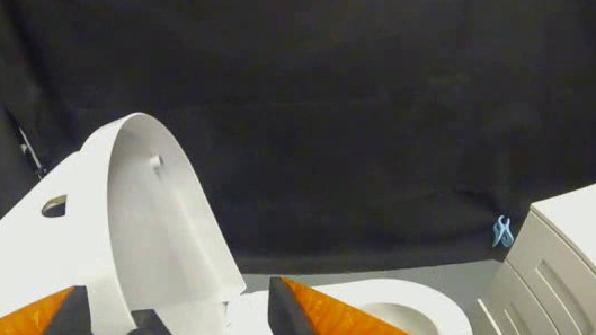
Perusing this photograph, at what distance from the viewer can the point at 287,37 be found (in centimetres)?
90.4

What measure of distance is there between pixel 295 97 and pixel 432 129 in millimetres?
439

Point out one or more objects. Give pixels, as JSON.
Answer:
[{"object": "white toilet", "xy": [10, 254]}, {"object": "lid", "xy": [158, 220]}]

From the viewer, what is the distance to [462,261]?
4.352 ft

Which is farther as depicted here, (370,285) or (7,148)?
(7,148)

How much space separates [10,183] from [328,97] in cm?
98.9

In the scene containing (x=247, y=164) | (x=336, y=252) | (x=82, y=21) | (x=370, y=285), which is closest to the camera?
(x=370, y=285)

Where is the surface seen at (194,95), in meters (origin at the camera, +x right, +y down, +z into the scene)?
(-0.272, -0.222, 0.943)

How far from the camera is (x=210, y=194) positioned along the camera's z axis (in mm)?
1112

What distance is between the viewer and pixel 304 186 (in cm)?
112.4

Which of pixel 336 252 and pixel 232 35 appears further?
pixel 336 252

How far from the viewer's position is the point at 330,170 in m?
1.106

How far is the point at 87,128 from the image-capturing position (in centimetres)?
94.9

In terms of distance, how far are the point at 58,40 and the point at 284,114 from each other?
0.687 m

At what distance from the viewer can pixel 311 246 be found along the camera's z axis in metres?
1.245

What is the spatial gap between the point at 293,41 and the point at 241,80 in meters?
0.183

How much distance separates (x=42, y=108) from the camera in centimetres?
90.5

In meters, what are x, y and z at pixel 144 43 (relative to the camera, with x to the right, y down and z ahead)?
(-0.387, -0.378, 0.857)
